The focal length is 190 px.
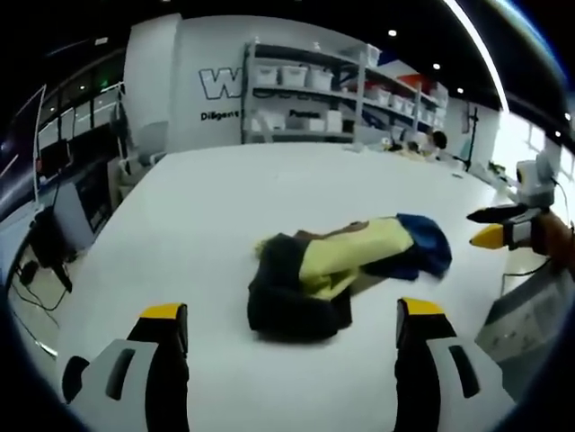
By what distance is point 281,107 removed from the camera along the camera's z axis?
97.29 inches

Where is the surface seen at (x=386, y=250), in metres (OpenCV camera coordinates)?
(0.126, 0.046, 0.228)

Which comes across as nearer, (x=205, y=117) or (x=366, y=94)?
(x=205, y=117)

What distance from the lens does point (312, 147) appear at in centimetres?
104.3

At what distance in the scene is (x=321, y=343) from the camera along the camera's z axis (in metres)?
0.163

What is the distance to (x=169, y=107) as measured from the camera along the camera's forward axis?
1639 mm

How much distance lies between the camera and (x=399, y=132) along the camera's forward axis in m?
2.795

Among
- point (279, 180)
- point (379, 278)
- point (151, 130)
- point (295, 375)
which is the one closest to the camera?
point (295, 375)

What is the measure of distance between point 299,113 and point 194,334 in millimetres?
2986

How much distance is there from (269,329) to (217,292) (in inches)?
3.45

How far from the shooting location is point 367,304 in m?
0.205

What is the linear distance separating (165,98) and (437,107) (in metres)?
5.461

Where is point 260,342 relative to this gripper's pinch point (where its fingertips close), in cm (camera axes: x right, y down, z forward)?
(-2.8, 7.8, 3.7)

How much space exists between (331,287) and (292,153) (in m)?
0.766

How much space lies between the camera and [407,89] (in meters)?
2.446

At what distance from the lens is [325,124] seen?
2343 millimetres

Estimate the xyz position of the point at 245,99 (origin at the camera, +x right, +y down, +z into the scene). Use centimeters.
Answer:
(-61.7, -157.3, 219.6)

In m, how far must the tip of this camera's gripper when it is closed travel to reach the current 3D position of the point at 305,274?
0.061

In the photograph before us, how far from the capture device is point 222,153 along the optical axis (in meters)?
0.842

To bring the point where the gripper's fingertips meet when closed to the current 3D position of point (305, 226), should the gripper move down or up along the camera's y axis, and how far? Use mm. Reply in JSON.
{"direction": "up", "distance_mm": 31}

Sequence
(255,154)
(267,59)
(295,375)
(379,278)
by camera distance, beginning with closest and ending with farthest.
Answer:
(295,375) → (379,278) → (255,154) → (267,59)

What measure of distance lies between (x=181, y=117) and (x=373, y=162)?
241.1 centimetres

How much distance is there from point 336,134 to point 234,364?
8.697 feet

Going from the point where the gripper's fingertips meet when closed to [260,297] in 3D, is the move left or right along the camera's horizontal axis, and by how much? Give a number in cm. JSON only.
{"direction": "left", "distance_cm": 2.5}

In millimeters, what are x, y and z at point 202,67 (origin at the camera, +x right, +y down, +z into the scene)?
(-1169, -1945, 1750)

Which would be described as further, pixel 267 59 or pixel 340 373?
pixel 267 59

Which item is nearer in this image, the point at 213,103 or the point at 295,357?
the point at 295,357
